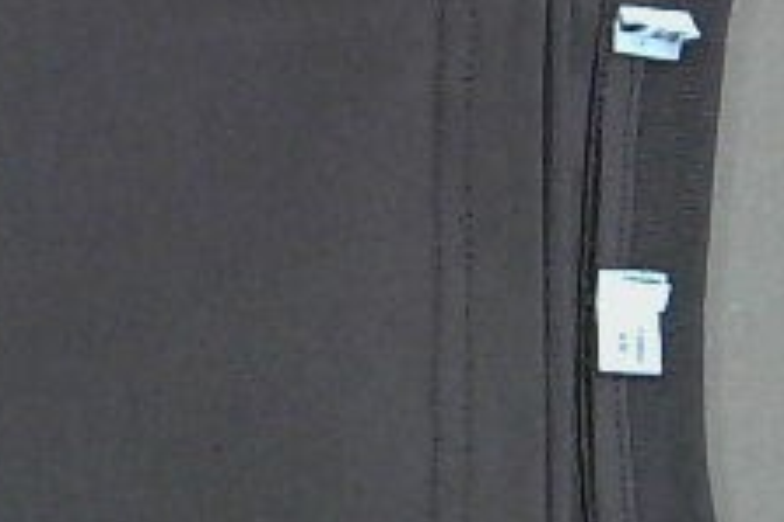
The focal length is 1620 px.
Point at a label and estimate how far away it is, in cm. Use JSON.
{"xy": [635, 296], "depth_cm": 29.9}
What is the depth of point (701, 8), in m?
0.299
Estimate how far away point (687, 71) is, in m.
0.300
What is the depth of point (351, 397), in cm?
30.4
